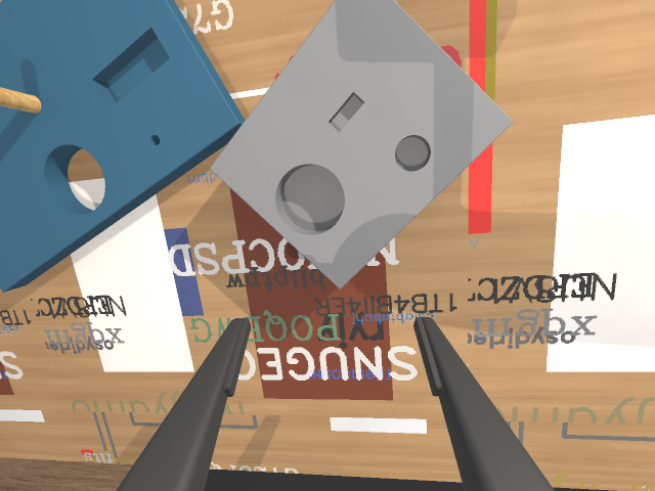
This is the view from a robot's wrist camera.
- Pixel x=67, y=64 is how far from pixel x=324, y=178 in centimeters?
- 15.6 cm
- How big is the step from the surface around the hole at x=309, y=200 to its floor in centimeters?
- 1.2 cm
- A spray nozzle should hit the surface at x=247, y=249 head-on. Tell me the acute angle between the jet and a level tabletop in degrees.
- 90 deg
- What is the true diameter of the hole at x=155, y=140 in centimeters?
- 0.6 cm
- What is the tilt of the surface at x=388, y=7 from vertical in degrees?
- 90 deg
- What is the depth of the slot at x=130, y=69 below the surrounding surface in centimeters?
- 0.8 cm
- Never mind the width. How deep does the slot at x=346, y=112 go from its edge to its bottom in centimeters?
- 0.5 cm
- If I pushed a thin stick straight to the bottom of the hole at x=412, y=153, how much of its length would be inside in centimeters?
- 0.7 cm
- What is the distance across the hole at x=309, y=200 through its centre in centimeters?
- 3.4 cm
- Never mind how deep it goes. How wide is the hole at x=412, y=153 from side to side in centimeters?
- 1.6 cm
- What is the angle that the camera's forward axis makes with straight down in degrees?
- 15 deg
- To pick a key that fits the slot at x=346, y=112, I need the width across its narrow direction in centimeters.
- 0.7 cm
